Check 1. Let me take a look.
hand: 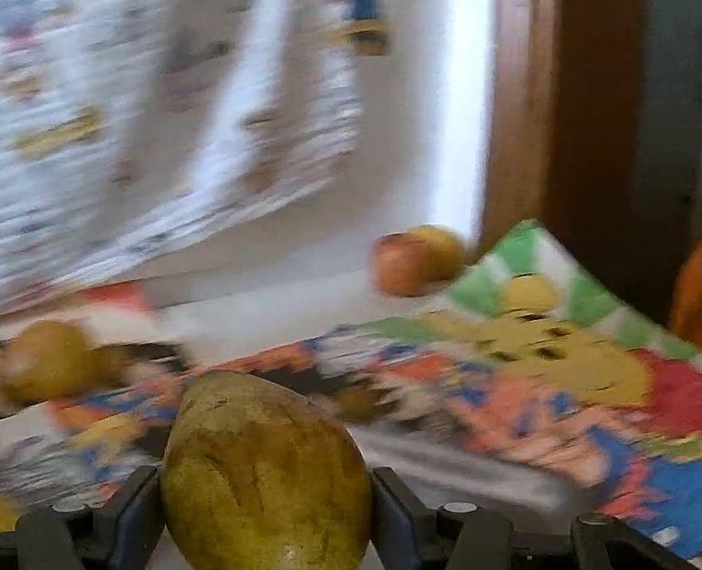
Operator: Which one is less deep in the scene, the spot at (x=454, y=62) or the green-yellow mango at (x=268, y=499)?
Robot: the green-yellow mango at (x=268, y=499)
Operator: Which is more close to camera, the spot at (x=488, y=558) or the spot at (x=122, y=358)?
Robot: the spot at (x=488, y=558)
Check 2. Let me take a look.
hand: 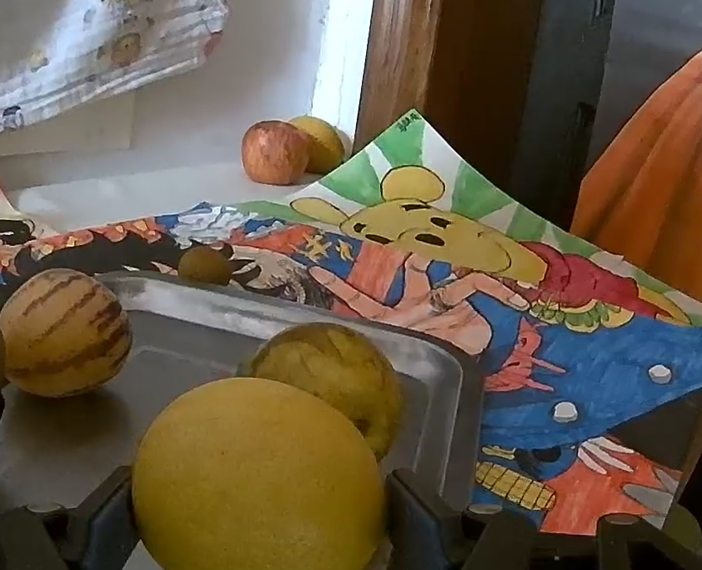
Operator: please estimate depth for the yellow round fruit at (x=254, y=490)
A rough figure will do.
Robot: 11 cm
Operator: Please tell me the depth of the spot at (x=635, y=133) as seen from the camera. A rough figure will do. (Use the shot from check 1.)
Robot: 73 cm
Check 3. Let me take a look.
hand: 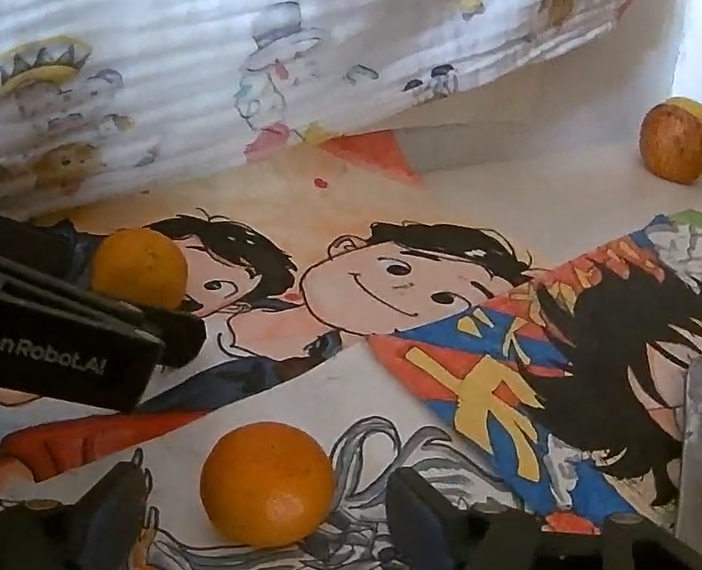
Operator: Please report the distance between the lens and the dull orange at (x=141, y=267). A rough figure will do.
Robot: 22 cm
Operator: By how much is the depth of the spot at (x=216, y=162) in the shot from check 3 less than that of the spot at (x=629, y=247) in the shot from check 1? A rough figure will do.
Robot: 49 cm
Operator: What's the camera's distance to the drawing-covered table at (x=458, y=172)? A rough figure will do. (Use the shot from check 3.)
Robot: 39 cm
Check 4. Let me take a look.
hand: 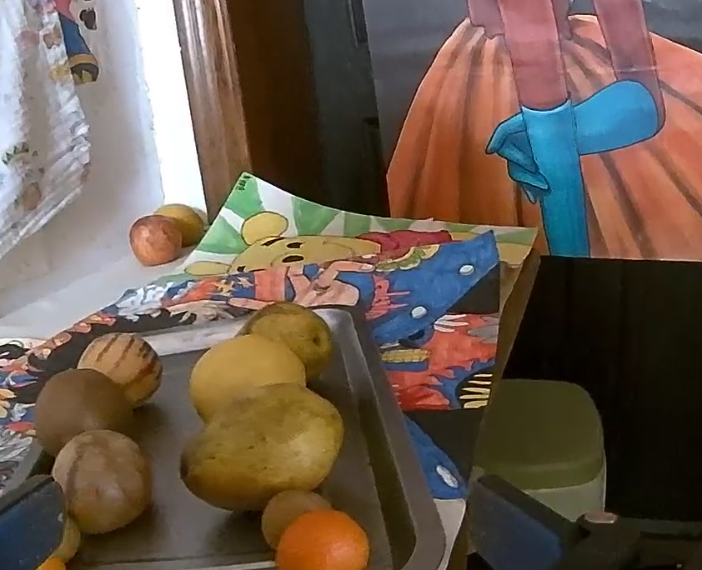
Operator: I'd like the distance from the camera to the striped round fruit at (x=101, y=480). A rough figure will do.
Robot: 25 cm
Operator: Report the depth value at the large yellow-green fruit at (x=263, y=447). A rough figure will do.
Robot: 24 cm
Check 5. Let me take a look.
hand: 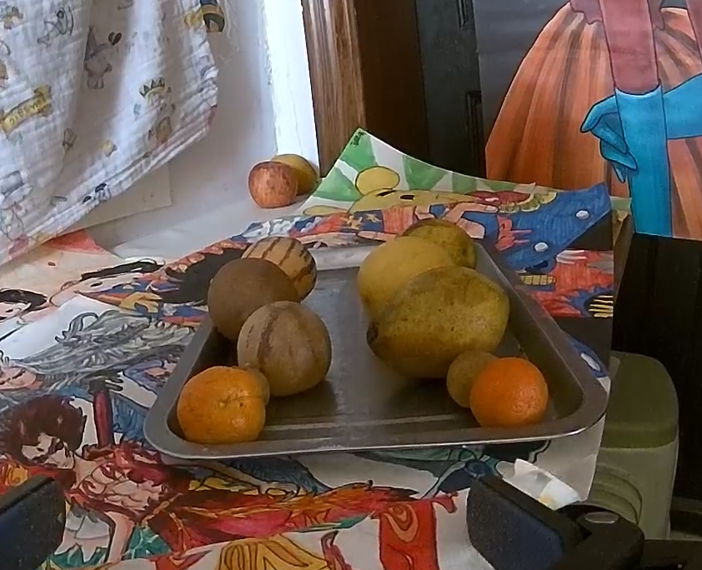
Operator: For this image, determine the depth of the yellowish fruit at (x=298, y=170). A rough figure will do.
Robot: 81 cm
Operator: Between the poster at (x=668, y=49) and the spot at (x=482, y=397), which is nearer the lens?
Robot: the spot at (x=482, y=397)
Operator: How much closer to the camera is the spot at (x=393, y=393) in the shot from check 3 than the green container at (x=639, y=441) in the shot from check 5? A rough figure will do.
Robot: 52 cm
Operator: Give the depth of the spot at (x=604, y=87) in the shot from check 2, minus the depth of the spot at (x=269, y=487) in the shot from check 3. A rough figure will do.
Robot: 53 cm
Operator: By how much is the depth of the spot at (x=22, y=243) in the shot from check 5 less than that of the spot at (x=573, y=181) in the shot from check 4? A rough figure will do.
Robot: 32 cm
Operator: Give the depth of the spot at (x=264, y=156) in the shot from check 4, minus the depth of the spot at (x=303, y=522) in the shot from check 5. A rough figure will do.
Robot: 61 cm
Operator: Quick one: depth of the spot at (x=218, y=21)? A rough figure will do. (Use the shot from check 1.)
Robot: 48 cm
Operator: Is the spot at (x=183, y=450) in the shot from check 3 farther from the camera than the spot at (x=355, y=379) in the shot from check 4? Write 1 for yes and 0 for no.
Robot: 0
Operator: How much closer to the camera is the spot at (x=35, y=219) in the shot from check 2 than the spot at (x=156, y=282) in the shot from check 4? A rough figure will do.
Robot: 25 cm
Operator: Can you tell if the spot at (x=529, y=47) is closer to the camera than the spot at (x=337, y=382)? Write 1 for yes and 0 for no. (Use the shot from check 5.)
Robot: 0
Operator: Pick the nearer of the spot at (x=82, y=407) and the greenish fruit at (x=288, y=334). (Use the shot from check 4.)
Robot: the spot at (x=82, y=407)
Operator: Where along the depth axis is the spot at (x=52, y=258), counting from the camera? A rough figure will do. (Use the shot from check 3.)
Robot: 21 cm
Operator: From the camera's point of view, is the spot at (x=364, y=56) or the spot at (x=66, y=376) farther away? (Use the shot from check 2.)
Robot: the spot at (x=364, y=56)
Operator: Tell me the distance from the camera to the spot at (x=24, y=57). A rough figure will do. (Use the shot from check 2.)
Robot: 41 cm
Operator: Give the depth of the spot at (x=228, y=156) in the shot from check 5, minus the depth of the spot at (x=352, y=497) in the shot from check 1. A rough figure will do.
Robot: 68 cm
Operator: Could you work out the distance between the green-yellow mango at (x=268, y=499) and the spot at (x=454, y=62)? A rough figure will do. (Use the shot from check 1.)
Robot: 64 cm
